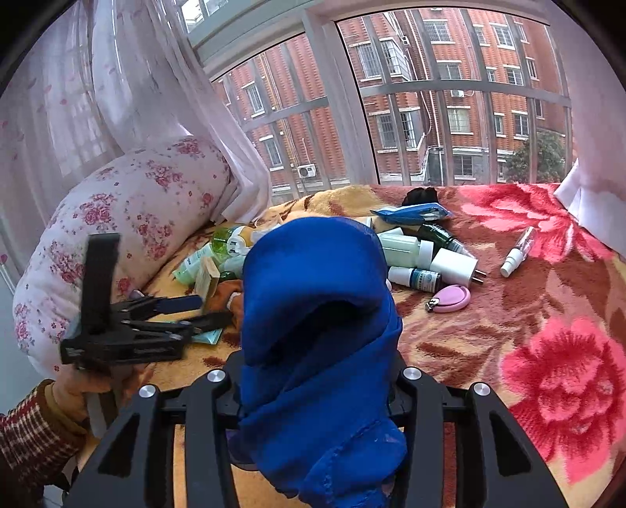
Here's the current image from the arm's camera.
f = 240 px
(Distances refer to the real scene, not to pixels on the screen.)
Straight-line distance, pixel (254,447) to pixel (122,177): 54.2 centimetres.
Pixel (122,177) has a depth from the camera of 35.2 centimetres.
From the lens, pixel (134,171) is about 37.2 centimetres away.
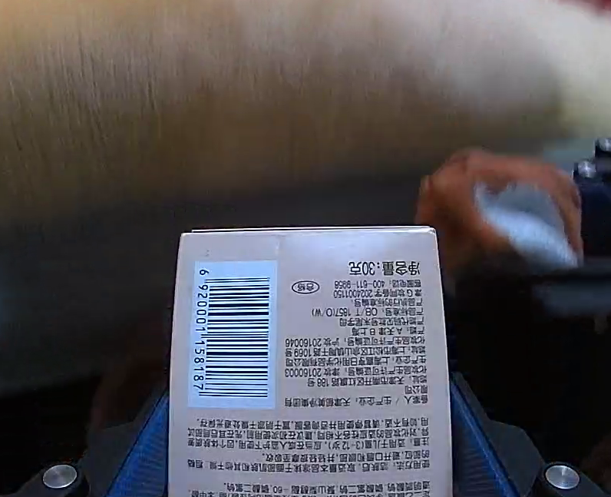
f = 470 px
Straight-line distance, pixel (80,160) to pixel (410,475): 11.8 centimetres.
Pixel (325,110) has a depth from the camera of 15.7 centimetres.
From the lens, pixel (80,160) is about 12.3 centimetres away.
